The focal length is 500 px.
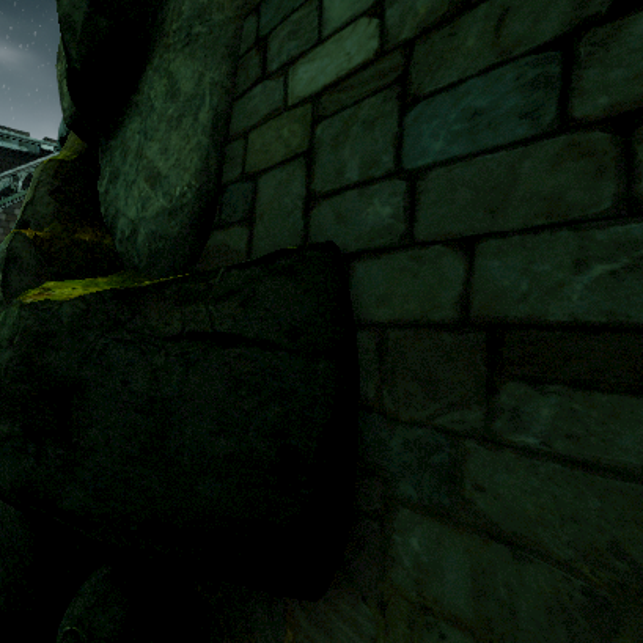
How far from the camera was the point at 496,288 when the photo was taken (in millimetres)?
2472

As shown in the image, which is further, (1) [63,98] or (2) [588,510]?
(1) [63,98]

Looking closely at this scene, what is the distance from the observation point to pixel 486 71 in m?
2.55

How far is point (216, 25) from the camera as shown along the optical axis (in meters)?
4.88

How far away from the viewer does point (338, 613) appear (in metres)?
3.15

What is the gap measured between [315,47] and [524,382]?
9.54ft

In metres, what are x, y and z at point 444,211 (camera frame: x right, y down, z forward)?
(0.64, -0.61, 2.72)

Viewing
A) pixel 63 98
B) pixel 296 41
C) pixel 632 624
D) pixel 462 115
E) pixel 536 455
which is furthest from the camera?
pixel 63 98

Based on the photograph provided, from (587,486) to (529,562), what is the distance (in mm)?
424

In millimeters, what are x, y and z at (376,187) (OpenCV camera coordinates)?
(332, -853, 3113)

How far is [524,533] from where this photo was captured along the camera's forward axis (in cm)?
234

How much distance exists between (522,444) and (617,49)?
66.8 inches

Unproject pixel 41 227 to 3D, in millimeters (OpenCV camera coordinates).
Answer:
(-4873, -1658, 8120)

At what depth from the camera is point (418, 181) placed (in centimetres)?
286

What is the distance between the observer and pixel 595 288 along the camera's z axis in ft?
7.03

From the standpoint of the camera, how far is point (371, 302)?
3.09m

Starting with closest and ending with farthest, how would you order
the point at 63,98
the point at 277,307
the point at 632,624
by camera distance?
the point at 632,624
the point at 277,307
the point at 63,98

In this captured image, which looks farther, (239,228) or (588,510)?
(239,228)

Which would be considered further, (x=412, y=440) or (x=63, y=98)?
(x=63, y=98)

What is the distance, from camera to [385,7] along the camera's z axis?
10.3 feet

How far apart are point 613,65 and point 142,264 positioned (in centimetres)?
476

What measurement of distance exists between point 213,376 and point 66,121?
239 inches

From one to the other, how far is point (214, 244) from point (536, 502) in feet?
11.4
